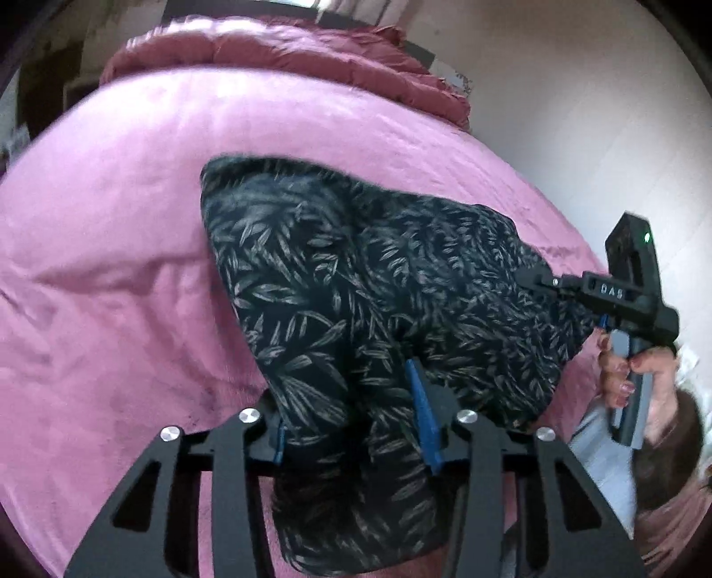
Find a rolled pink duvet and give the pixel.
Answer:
(276,49)

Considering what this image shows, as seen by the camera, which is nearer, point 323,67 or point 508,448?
point 508,448

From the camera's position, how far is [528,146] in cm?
147.7

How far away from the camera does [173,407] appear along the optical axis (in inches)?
4.21

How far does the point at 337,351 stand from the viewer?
0.10 meters

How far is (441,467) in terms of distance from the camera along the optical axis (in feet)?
0.20

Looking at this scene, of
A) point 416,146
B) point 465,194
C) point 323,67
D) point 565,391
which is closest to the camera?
point 565,391

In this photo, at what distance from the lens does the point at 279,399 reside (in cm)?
8.5

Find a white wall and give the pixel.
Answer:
[579,111]

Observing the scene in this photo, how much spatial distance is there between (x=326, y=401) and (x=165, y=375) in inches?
3.62

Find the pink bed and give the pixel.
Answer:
(111, 249)

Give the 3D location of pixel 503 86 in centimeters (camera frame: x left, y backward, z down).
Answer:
(-119.7, -146.0, -172.1)

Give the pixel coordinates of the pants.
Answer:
(356, 285)

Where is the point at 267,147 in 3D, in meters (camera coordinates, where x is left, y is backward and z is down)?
(0.099, -0.265, -0.171)

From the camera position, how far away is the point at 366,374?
104mm

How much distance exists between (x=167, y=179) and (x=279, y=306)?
0.19 m

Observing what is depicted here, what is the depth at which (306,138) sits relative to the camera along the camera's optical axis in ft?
1.04

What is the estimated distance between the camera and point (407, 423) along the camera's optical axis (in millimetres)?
95

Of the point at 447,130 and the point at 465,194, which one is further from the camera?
the point at 447,130

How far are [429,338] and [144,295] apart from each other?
6.54 inches

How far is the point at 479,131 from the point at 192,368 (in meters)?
2.50
